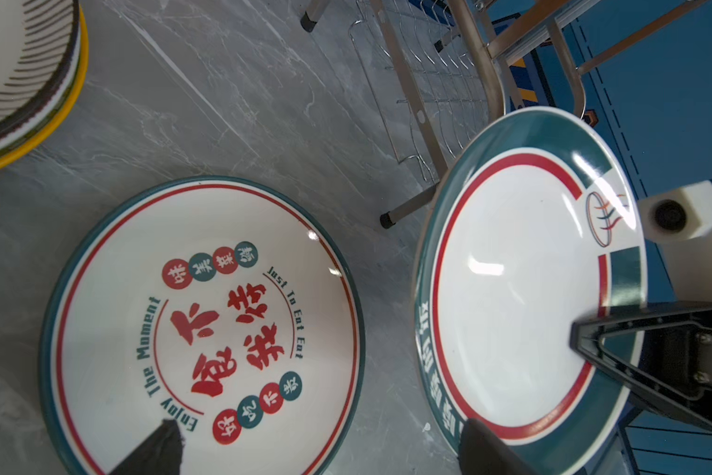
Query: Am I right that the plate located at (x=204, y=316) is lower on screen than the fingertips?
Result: no
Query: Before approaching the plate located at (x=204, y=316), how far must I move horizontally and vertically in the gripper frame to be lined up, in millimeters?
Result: left by 76 millimeters, down by 34 millimeters
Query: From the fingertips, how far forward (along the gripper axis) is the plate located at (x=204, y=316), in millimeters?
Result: around 101 millimeters
